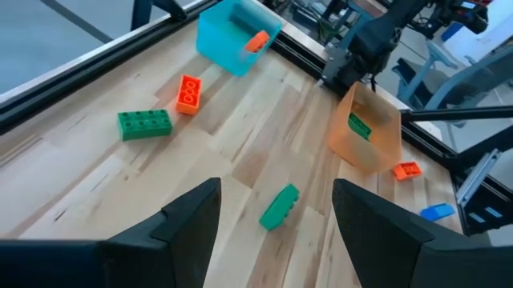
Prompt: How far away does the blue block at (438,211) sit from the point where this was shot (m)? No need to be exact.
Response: ~0.51 m

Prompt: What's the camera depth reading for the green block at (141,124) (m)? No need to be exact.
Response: ~0.34 m

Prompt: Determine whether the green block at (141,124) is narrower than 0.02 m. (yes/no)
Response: No

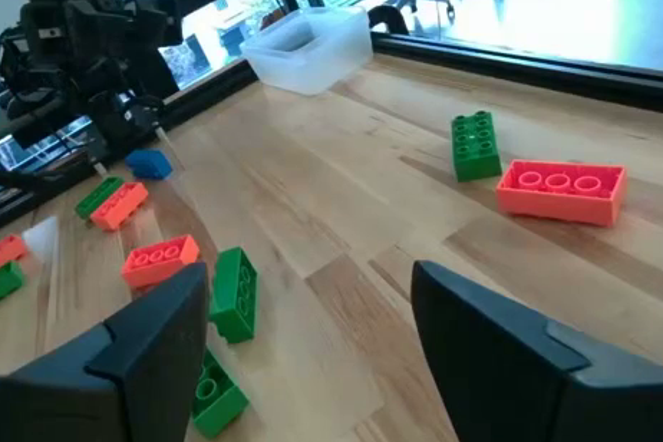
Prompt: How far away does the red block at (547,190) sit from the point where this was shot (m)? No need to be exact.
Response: ~0.29 m

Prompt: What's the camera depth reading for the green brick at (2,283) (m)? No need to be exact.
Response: ~0.52 m

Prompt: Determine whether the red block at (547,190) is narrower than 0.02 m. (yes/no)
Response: No

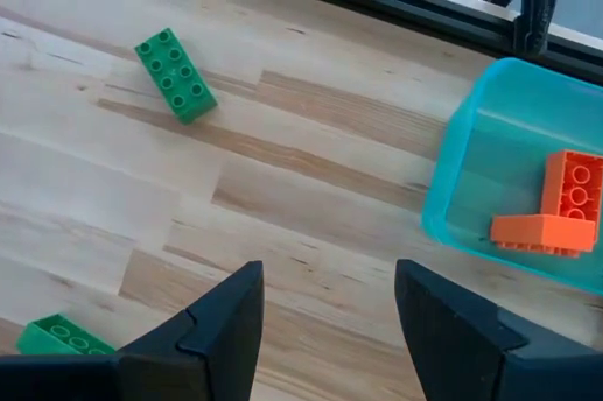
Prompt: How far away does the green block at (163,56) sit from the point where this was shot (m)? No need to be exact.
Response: ~0.28 m

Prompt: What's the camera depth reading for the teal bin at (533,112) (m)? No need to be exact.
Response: ~0.30 m

